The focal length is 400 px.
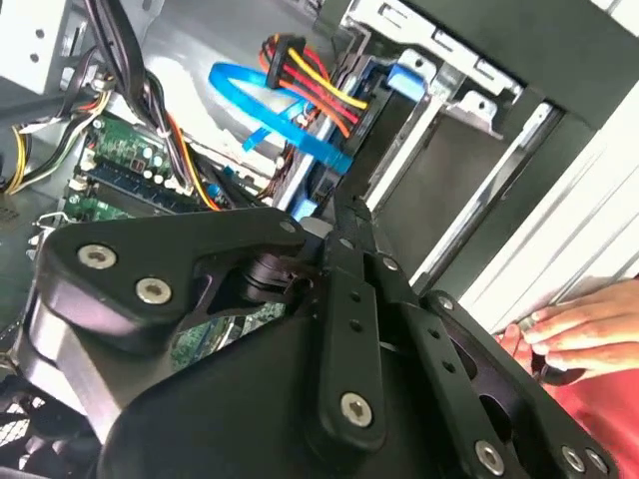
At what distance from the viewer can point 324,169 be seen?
0.198 meters

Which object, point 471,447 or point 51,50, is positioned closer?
point 471,447

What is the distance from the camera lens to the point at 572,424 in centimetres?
9.1

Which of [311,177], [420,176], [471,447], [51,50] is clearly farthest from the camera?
[420,176]

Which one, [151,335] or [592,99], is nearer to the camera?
[151,335]

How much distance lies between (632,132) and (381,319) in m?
0.377

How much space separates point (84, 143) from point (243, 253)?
28.5 centimetres

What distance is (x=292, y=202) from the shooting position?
0.209 m

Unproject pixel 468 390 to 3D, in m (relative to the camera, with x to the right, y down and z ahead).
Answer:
(0.031, 0.032, 0.082)

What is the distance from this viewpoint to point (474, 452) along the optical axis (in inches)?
2.61

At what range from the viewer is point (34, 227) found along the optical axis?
31.9 centimetres

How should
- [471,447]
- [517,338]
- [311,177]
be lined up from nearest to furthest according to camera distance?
[471,447] < [311,177] < [517,338]

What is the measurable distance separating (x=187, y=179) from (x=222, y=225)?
21.2cm

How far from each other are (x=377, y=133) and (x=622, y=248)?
1.202 feet

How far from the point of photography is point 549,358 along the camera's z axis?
15.62 inches

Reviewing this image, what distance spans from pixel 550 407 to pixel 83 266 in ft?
0.347

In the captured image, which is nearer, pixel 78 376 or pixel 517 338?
pixel 78 376

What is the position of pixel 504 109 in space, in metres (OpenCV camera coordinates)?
(0.084, -0.057, 0.176)

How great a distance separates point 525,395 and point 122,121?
335 millimetres

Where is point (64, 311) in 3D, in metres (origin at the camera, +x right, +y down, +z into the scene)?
(-0.044, 0.013, 0.068)

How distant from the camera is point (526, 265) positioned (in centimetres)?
41.1

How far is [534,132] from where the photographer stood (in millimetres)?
178

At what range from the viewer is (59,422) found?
1.051 feet
